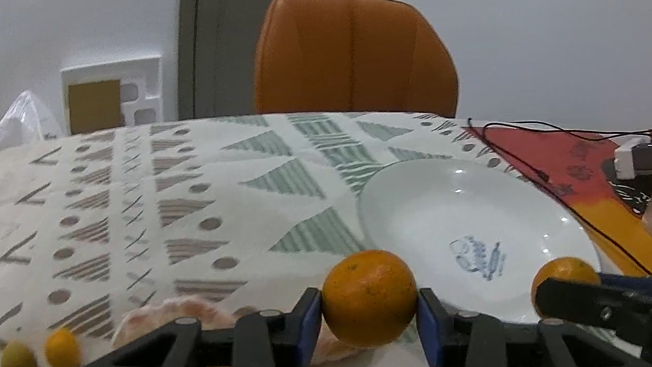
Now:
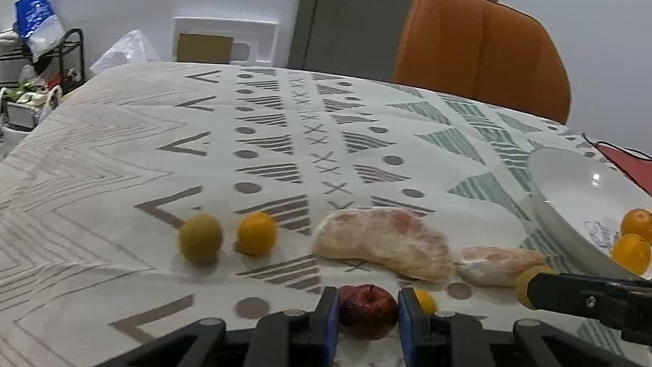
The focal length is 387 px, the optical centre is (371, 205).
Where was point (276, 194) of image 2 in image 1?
[82, 300]
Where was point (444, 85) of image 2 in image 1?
[310, 99]
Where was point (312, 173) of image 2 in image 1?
[121, 264]
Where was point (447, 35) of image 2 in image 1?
[308, 42]
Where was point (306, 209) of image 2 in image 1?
[108, 312]
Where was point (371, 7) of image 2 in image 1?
[251, 20]
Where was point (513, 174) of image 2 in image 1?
[358, 203]
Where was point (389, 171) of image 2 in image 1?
[204, 239]
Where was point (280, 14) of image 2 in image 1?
[162, 46]
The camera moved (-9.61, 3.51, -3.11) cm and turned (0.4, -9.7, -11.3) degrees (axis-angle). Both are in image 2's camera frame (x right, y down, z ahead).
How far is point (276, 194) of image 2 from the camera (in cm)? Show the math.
In image 1: (82, 300)
Lens distortion: too large to triangulate
Depth ≈ 25.1 cm
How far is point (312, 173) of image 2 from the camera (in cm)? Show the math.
In image 1: (121, 264)
Lens distortion: too large to triangulate
Depth ≈ 28.5 cm
